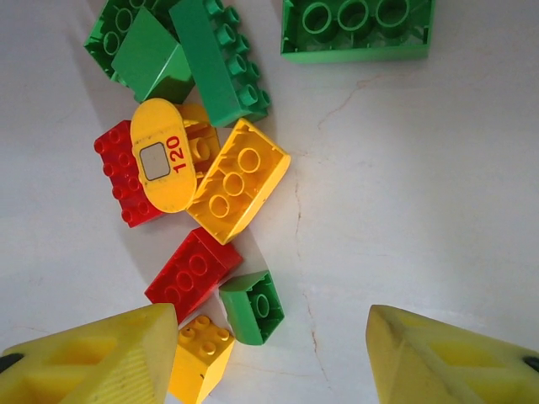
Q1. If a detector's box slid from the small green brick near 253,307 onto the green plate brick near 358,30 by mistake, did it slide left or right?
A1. right

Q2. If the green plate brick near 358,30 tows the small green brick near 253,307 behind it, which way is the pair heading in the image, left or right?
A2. right

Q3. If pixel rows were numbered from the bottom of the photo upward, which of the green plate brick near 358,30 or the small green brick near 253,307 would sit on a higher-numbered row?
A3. the green plate brick

